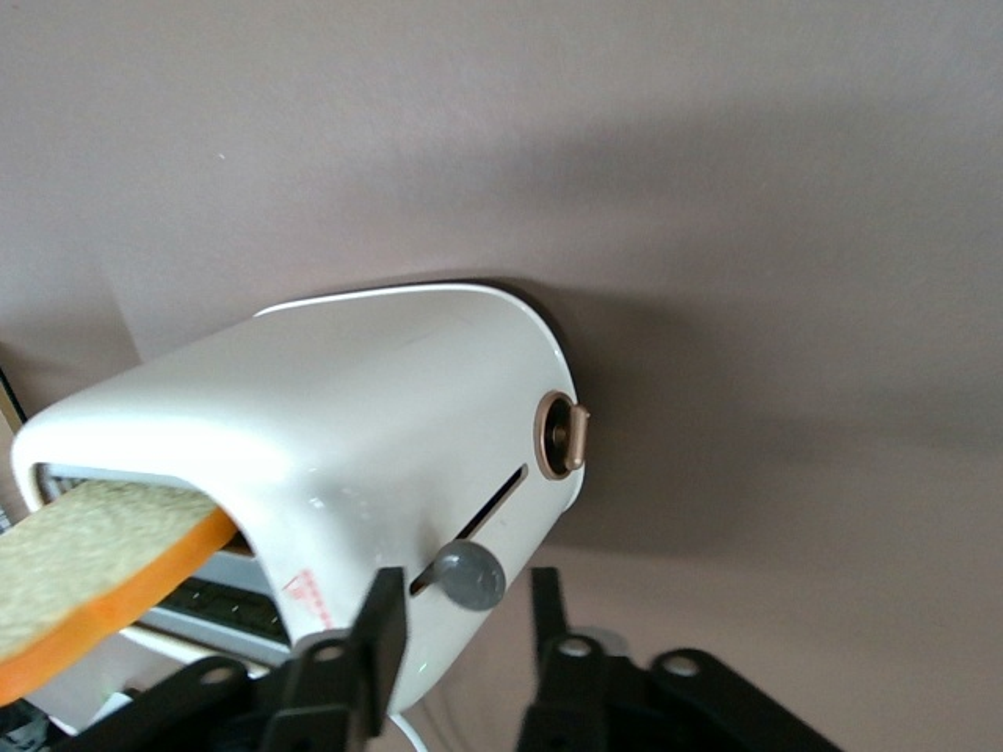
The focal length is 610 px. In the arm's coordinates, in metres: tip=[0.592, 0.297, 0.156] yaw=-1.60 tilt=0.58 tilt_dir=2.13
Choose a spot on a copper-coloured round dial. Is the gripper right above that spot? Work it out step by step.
Copper-coloured round dial: pixel (563, 436)
Going straight down, the gripper lands at: (652, 361)
Error right in the image ~ -0.026 m
Error up in the image ~ -0.025 m
Image right, in the arm's axes = (cos(yaw), sin(yaw)) = (cos(-1.60), sin(-1.60)) = (-0.029, -1.000)
Image up, in the arm's axes = (-sin(yaw), cos(yaw)) = (1.000, -0.029)
Move = error right * image right + error up * image up = -0.026 * (-0.029, -1.000) + (-0.025) * (1.000, -0.029) = (-0.024, 0.027) m
New position = tip + move = (0.592, 0.297) + (-0.024, 0.027) = (0.568, 0.324) m
Distance to move = sqrt((-0.024)**2 + 0.027**2) = 0.036 m
Lined up (within 0.02 m)? 0.036 >= 0.02, so no
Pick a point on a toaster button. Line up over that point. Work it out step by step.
Toaster button: pixel (472, 575)
Going straight down, the gripper lands at: (652, 361)
Error right in the image ~ -0.013 m
Error up in the image ~ -0.019 m
Image right, in the arm's axes = (cos(yaw), sin(yaw)) = (cos(-1.60), sin(-1.60)) = (-0.029, -1.000)
Image up, in the arm's axes = (-sin(yaw), cos(yaw)) = (1.000, -0.029)
Move = error right * image right + error up * image up = -0.013 * (-0.029, -1.000) + (-0.019) * (1.000, -0.029) = (-0.019, 0.014) m
New position = tip + move = (0.592, 0.297) + (-0.019, 0.014) = (0.573, 0.311) m
Distance to move = sqrt((-0.019)**2 + 0.014**2) = 0.024 m
Lined up before the move (within 0.02 m)? 0.024 >= 0.02, so no
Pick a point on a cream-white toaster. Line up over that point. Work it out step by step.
Cream-white toaster: pixel (369, 423)
Going straight down, the gripper lands at: (652, 361)
Error right in the image ~ -0.055 m
Error up in the image ~ 0.019 m (measured in the arm's xy plane; from this camera angle, the point appears below the landing spot)
Image right, in the arm's axes = (cos(yaw), sin(yaw)) = (cos(-1.60), sin(-1.60)) = (-0.029, -1.000)
Image up, in the arm's axes = (-sin(yaw), cos(yaw)) = (1.000, -0.029)
Move = error right * image right + error up * image up = -0.055 * (-0.029, -1.000) + 0.019 * (1.000, -0.029) = (0.021, 0.054) m
New position = tip + move = (0.592, 0.297) + (0.021, 0.054) = (0.613, 0.351) m
Distance to move = sqrt(0.021**2 + 0.054**2) = 0.058 m
Lined up before the move (within 0.02 m)? 0.058 >= 0.02, so no
